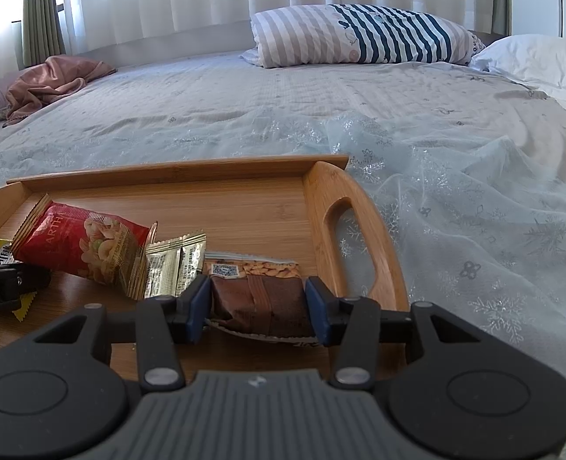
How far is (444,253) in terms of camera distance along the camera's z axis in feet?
0.602

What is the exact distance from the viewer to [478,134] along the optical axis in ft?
1.354

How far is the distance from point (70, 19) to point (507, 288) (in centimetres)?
182.8

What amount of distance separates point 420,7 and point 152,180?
153.9 centimetres

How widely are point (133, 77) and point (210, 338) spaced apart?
3.751 feet

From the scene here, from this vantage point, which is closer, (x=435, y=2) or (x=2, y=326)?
(x=2, y=326)

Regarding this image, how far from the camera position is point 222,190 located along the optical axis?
0.888 feet

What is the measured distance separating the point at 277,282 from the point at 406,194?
0.139 meters

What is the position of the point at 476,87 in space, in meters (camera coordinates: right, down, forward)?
(0.514, -0.354, 0.685)

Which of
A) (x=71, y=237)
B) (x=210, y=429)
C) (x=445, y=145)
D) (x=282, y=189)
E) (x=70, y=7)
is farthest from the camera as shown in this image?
(x=70, y=7)

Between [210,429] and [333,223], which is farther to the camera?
[333,223]

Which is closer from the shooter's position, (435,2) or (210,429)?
(210,429)

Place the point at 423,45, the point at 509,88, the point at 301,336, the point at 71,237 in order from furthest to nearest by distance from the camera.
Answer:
the point at 423,45 → the point at 509,88 → the point at 71,237 → the point at 301,336

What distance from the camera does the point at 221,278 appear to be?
13.9 cm

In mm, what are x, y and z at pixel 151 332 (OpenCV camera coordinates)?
(-32, 26, 74)

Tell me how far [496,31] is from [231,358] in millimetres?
1869

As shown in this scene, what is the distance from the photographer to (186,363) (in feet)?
0.465

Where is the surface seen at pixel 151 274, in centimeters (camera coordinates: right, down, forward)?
(-7.4, 2.6, 17.5)

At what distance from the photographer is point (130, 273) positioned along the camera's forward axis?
0.178 m

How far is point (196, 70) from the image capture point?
0.951 meters

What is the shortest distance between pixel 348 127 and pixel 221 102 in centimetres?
34.7

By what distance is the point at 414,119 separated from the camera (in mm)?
446

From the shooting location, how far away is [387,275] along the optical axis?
147mm
